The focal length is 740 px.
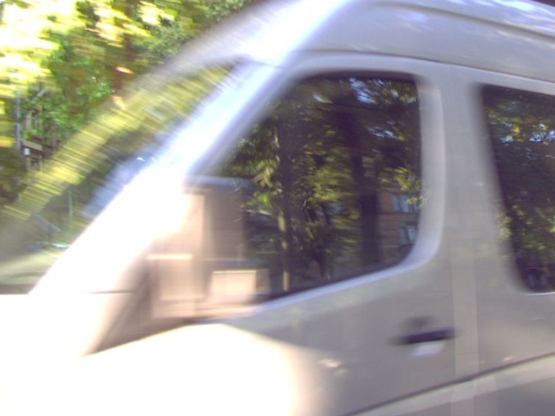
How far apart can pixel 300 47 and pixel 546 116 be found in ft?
3.63

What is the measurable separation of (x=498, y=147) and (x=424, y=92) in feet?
1.16

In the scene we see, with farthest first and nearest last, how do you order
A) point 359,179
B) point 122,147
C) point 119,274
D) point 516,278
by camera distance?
1. point 122,147
2. point 516,278
3. point 359,179
4. point 119,274

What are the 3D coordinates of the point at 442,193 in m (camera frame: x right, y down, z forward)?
(0.56, -0.05, 2.45)

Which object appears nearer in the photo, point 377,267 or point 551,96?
point 377,267

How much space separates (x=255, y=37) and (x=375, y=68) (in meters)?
0.40

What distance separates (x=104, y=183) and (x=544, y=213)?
6.88ft

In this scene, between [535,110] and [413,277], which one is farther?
[535,110]

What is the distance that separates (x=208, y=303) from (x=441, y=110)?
6.16ft

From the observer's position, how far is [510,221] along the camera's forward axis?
2661mm

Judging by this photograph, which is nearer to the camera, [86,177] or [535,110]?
[535,110]

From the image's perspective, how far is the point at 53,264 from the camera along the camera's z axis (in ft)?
6.36

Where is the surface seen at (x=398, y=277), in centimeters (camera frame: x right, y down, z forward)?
(39, 21, 233)

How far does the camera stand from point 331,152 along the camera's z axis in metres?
2.25

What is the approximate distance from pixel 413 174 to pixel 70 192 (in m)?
1.70

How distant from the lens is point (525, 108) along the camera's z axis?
276cm

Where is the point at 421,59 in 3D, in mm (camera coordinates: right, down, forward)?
(507, -502, 2564)

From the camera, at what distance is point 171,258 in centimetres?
192

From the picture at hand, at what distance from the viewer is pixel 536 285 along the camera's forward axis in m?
2.64

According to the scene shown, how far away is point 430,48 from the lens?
8.60ft

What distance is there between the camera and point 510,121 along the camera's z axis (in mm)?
2821

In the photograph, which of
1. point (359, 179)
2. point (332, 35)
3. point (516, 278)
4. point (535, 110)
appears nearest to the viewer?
point (359, 179)

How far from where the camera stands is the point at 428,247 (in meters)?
2.38
